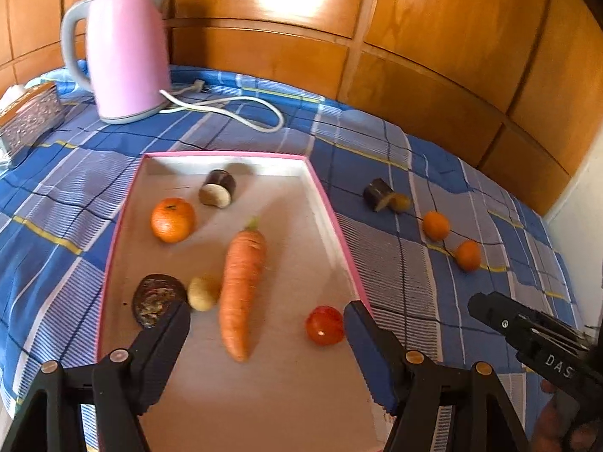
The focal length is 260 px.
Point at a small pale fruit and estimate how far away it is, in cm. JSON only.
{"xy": [203, 289], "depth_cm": 17.4}
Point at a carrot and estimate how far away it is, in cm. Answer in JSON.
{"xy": [245, 256], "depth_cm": 19.0}
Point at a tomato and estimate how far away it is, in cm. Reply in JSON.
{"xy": [325, 321], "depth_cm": 17.3}
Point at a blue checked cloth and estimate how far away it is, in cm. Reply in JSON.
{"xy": [48, 241], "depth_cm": 20.2}
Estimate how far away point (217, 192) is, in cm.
24.3
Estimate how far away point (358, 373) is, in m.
0.169
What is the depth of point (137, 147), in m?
0.318
